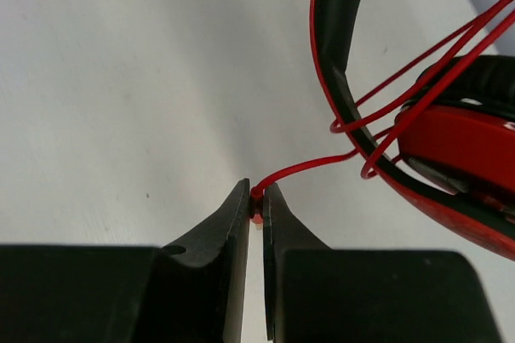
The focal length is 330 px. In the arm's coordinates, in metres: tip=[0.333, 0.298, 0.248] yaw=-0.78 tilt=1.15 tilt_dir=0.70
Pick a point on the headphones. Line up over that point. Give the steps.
Headphones: pixel (500, 100)
Where the gripper would land: (224, 217)
Gap right in the image ≈ 0.074 m
Gap up in the image ≈ 0.025 m
Image right, in the arm's axes = (cos(yaw), sin(yaw)) = (cos(-0.78), sin(-0.78)) = (0.711, -0.703)
Image up, in the arm's axes = (-sin(yaw), cos(yaw)) = (0.703, 0.711)
Move = gap right × image right + gap up × image up = 0.074 × (0.711, -0.703) + 0.025 × (0.703, 0.711) = (0.070, -0.034) m
Goal = tip + move = (0.333, 0.298) + (0.070, -0.034) = (0.403, 0.264) m
Distance to move = √(0.070² + (-0.034)²) = 0.078 m
Lined up before the move (within 0.02 m)? 0.078 ≥ 0.02, so no
